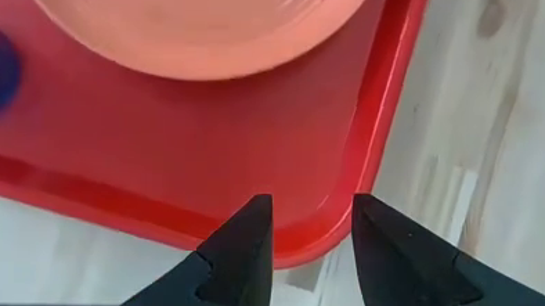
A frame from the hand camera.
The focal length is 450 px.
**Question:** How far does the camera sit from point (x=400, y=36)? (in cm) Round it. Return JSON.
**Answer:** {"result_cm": 29}

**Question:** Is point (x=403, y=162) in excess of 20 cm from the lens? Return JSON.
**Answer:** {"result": true}

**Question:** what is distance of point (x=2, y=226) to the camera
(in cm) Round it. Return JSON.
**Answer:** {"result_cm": 30}

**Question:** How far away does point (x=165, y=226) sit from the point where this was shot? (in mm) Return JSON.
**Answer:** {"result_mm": 287}

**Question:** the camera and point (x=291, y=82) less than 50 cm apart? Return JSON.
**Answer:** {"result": true}

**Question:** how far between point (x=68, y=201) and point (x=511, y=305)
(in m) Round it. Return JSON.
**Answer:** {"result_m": 0.27}

